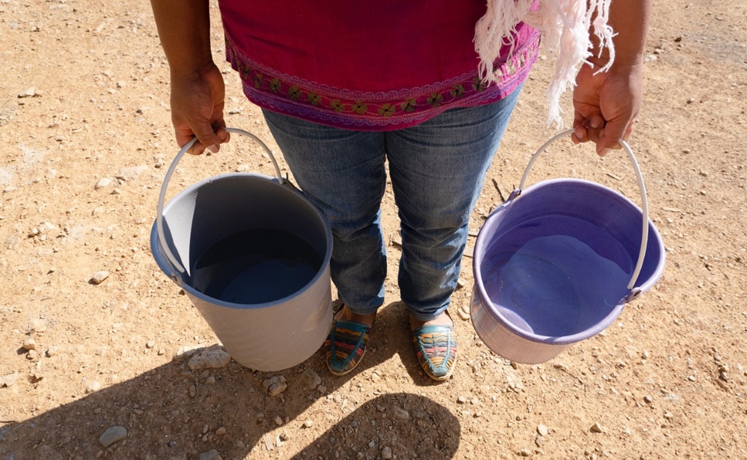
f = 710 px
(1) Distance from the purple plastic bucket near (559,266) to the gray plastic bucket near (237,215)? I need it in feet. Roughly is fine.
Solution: 2
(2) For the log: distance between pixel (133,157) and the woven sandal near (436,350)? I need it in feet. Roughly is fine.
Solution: 3
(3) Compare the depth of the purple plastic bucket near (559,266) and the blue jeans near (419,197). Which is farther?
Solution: purple plastic bucket
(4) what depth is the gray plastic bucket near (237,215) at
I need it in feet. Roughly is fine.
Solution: 4
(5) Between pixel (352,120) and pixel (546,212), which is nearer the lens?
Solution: pixel (352,120)
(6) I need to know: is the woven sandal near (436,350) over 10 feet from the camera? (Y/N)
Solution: N
